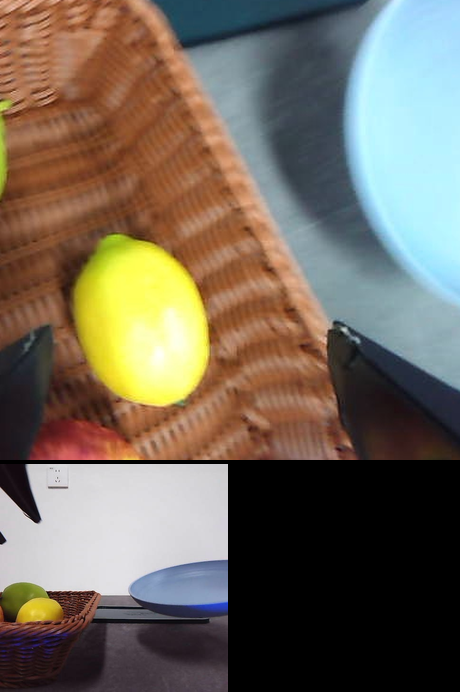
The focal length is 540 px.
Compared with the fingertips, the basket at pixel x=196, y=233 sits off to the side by 2 mm to the right.
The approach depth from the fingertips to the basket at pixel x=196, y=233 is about 152 mm.
